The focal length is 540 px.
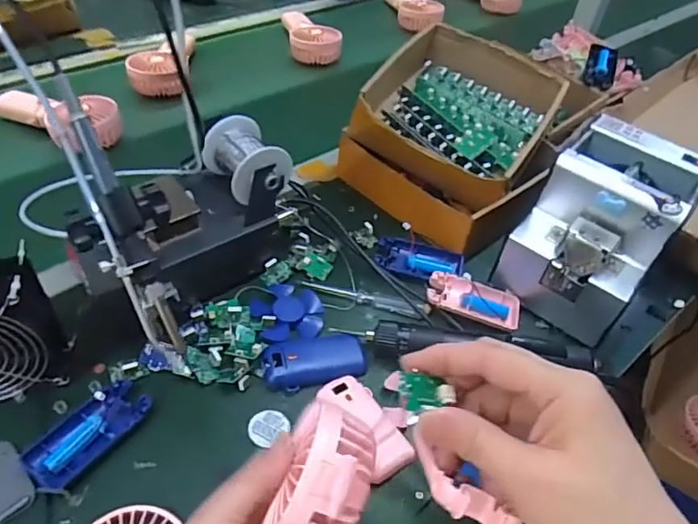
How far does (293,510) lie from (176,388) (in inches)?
8.81

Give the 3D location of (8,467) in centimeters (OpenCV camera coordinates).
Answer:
(-25.9, 15.6, 40.7)

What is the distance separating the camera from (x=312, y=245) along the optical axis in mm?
588

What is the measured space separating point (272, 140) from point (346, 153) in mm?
251

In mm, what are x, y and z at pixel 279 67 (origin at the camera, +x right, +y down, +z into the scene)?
(-120, -335, 922)

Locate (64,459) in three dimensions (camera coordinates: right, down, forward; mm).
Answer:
(-218, 151, 409)

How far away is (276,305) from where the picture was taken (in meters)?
0.53

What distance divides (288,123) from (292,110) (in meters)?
0.02

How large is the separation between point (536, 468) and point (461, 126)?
47.8 centimetres

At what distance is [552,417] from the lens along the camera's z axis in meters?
0.24

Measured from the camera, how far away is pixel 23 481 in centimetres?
40.0

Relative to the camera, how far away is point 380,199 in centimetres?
64.7

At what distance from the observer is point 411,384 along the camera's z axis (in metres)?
0.27

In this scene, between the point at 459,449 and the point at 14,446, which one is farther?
the point at 14,446

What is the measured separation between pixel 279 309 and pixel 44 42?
64.3 cm

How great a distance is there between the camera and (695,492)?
0.69 metres

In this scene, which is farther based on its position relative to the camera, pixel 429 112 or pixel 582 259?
pixel 429 112

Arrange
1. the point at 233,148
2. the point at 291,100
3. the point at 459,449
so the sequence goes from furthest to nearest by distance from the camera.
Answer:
the point at 291,100, the point at 233,148, the point at 459,449

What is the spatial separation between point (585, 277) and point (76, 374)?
466mm

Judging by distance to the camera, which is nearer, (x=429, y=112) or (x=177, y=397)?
(x=177, y=397)

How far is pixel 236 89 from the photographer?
2.877 ft

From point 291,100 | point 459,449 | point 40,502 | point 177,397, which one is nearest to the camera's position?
point 459,449

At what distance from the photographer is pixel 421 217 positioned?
1.969 feet
